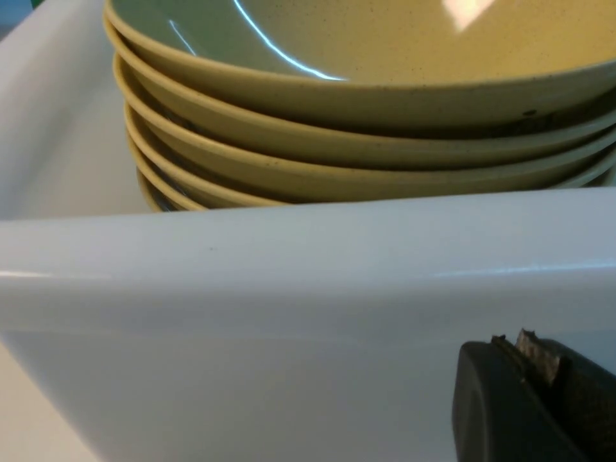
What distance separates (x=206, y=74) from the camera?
0.17m

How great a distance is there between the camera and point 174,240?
0.414 feet

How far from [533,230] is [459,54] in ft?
0.70

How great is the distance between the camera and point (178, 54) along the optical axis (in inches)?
6.83

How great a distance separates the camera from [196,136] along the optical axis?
185 millimetres

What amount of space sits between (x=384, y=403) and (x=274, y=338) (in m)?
0.07

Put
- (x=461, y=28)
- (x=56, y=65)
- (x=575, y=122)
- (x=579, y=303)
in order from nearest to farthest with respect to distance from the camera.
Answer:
(x=579, y=303)
(x=575, y=122)
(x=56, y=65)
(x=461, y=28)

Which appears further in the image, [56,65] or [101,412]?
[56,65]

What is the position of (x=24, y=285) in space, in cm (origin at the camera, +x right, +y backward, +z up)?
(-6.0, -12.2, -1.2)

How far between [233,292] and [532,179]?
109 mm

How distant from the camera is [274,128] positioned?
0.547 ft

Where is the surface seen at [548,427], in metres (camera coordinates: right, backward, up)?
(0.036, -0.088, -0.029)

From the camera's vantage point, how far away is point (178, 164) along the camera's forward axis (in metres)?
0.20

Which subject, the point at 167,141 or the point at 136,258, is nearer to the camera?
the point at 136,258

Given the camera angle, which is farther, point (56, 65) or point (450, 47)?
point (450, 47)

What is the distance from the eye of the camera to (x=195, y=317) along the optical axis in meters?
0.12

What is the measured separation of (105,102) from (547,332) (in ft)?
0.76

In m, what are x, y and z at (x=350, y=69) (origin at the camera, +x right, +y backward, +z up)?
(0.023, -0.323, 0.089)

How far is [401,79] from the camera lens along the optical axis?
32.0 cm

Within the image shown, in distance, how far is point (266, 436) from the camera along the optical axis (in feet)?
0.63

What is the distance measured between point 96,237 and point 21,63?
0.457 feet

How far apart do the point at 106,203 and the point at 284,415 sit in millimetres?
144

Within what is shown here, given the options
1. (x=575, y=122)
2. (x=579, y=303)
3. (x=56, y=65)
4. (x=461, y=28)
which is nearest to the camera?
(x=579, y=303)
